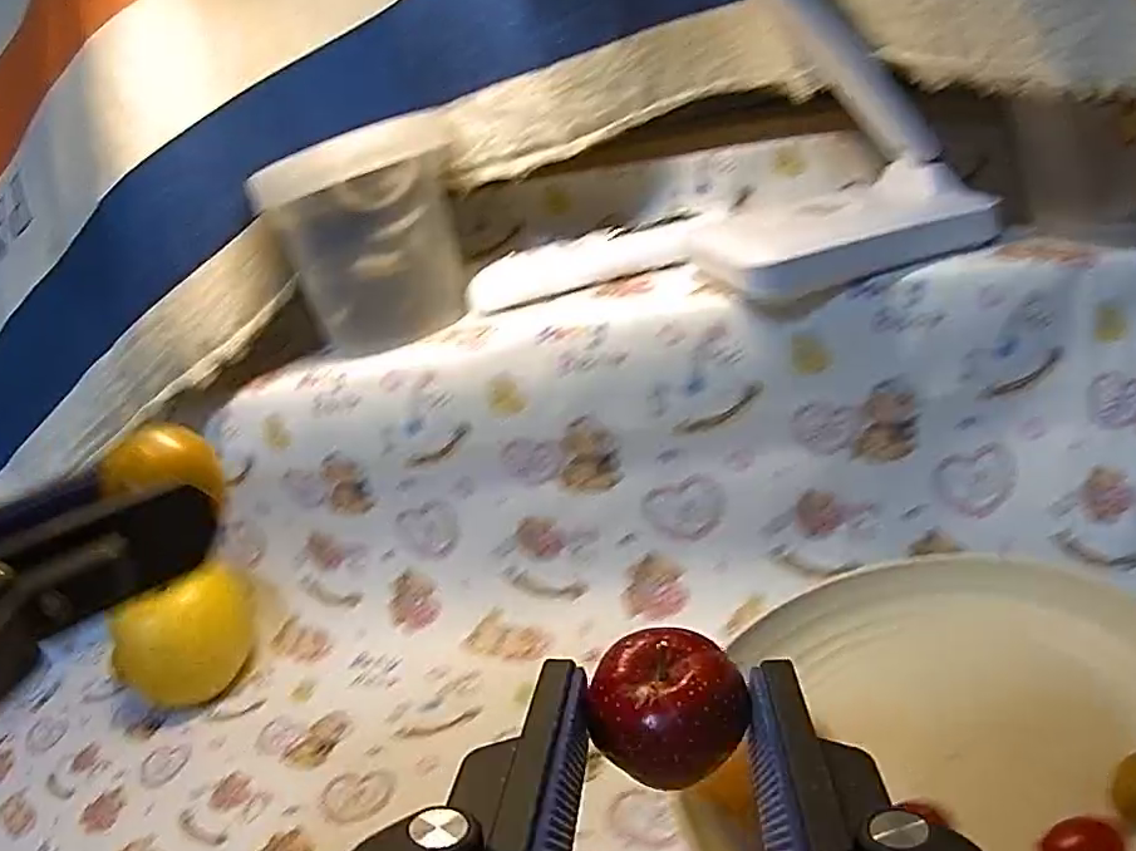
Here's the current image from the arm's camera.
Since the citrus won't move, the small red apple must go to the left in the image to meet it.
Sliding the small red apple over to the citrus would move it in the image in this vertical direction: up.
Along the camera's depth axis, the white desk lamp relative to the small red apple is farther.
To place the white desk lamp at the small red apple, the robot would have to move it horizontally to the left in the image.
Moving the small red apple over to the cream plate at (994, 643) requires a horizontal shift in the frame to the right.
Toward the citrus, the cream plate at (994, 643) must move in the image in this vertical direction: up.
For the white desk lamp versus the cream plate at (994, 643) in the camera frame, the vertical direction is up.
